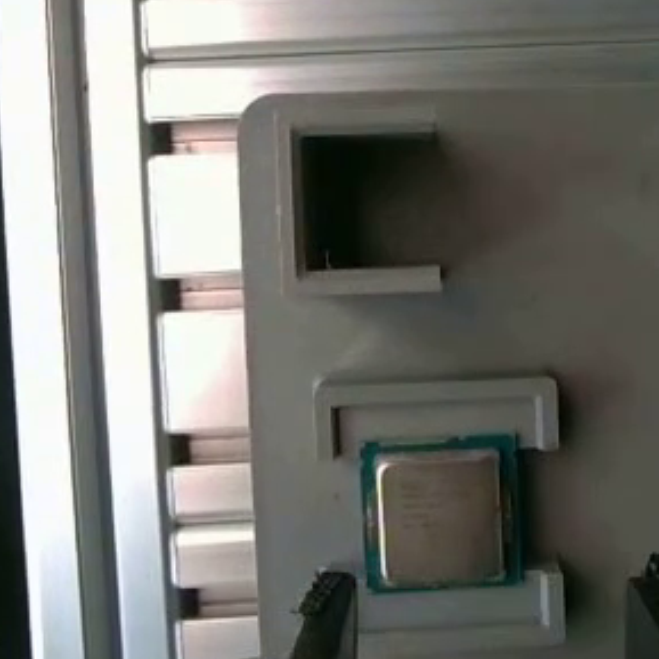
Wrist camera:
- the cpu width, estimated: 3.8 centimetres.
